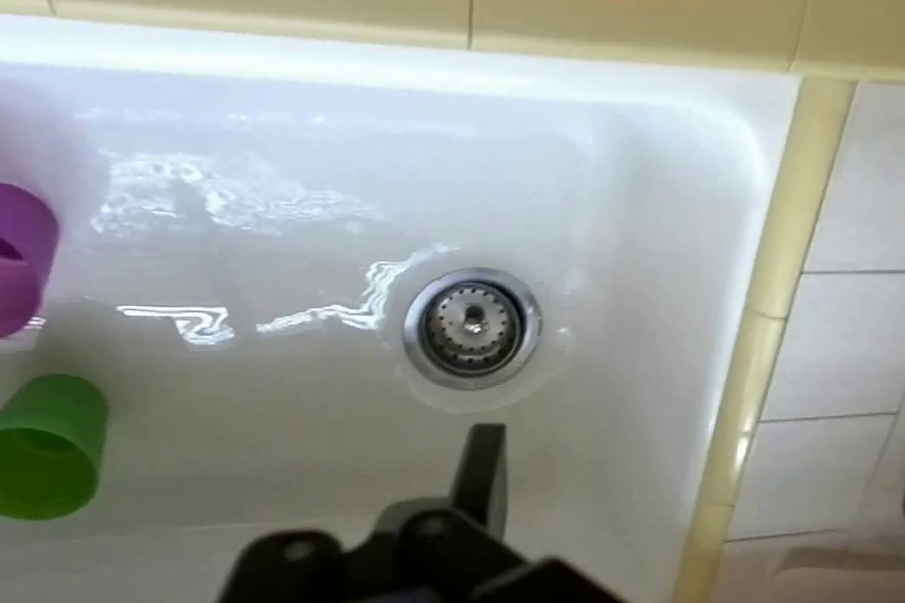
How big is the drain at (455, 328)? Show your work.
True span ≈ 11.0 cm
Edges: (403, 328), (539, 328)
Span in the image = 539 − 403 = 136 px
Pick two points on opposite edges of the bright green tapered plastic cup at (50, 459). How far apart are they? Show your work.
True span ≈ 7.8 cm
Edges: (1, 409), (90, 499)
Span in the image = √((90 − 1)² + (499 − 409)²) = 127 px
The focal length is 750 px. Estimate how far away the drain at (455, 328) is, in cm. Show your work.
Distance from the camera = focal length × true span ÷ span in the image = 750 × 11.0 ÷ 136 = 60.7 cm
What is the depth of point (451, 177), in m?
0.536
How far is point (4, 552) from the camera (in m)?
0.590
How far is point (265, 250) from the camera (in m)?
0.532
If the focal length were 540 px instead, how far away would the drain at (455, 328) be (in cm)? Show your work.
Distance from the camera = focal length × true span ÷ span in the image = 540 × 11.0 ÷ 136 = 43.7 cm
